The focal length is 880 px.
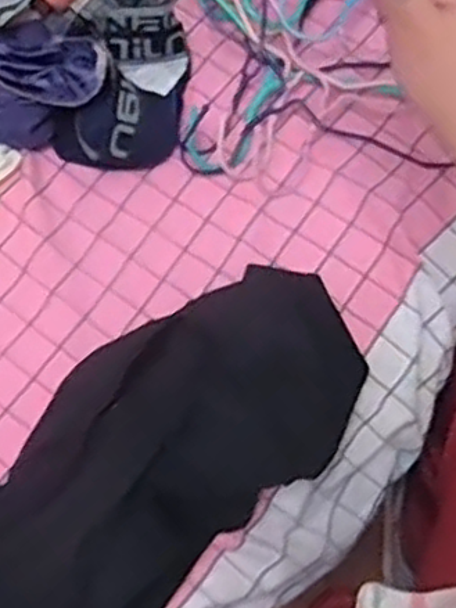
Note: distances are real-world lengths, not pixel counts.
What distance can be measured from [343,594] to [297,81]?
611 mm

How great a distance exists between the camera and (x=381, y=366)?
659 millimetres

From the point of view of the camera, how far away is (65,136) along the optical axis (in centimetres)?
70.1

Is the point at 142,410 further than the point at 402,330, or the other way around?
the point at 402,330

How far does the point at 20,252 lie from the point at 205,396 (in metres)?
0.203

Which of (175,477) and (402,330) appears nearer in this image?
(175,477)

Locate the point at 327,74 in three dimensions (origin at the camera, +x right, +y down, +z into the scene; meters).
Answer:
(0.080, -0.187, 0.711)

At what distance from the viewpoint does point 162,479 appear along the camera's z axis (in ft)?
1.907

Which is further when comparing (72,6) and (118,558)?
(72,6)

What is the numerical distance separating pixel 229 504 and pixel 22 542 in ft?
0.447

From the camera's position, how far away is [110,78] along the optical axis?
0.684 metres

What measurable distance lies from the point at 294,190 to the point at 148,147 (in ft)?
0.402

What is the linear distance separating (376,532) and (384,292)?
0.485 meters

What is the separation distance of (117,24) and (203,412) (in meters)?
0.330

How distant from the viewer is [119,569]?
0.565 metres

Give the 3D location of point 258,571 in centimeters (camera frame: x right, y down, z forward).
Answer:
(2.0, 18.4, 61.6)

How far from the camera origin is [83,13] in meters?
0.721

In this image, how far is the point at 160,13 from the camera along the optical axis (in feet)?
2.320

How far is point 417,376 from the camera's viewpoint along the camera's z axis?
0.673 metres

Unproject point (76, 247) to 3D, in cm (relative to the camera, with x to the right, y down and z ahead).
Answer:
(-12.0, -4.5, 68.4)

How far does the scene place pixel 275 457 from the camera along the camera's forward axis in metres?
0.590
